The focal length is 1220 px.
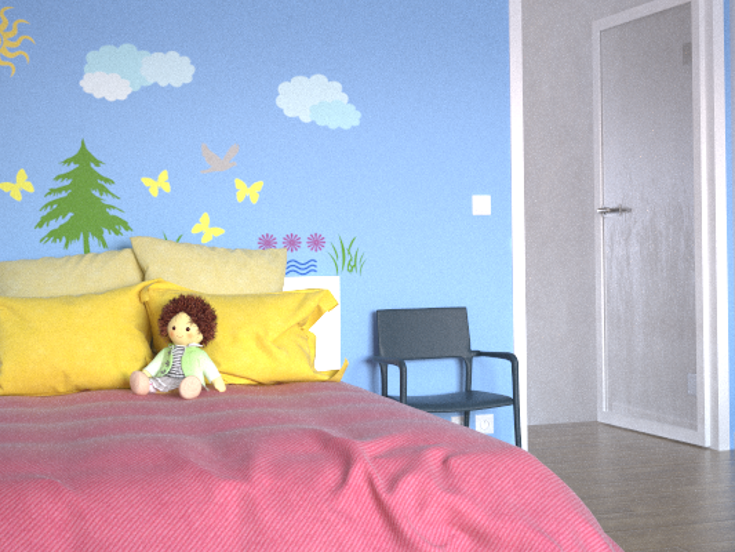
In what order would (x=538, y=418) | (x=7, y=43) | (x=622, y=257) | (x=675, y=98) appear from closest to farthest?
(x=7, y=43) → (x=675, y=98) → (x=622, y=257) → (x=538, y=418)

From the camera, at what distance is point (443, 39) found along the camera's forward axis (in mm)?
4959

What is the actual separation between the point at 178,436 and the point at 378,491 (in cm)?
58

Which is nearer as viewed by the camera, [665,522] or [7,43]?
[665,522]

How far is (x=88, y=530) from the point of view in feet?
8.24

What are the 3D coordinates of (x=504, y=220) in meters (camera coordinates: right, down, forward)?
(0.57, -0.23, 5.05)

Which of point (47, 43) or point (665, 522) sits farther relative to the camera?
point (47, 43)

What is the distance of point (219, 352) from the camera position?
399cm

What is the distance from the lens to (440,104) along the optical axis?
496 cm

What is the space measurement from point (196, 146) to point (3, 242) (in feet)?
2.57

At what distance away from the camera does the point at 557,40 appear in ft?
23.1

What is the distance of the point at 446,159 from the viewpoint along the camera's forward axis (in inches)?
196

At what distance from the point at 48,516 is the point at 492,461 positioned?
3.21 feet

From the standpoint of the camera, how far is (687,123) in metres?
5.49

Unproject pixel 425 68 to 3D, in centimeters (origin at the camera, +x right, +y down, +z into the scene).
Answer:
(24, -84, 494)

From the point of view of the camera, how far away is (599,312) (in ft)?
20.4

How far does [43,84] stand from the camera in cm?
453

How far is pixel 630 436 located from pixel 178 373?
2.71 metres

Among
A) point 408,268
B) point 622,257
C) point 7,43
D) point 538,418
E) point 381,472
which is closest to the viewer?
point 381,472

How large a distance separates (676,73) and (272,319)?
2.52m

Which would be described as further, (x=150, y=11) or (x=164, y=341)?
(x=150, y=11)

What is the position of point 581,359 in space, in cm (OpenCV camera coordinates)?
(121, 47, 685)

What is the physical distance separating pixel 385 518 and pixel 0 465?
2.74 ft
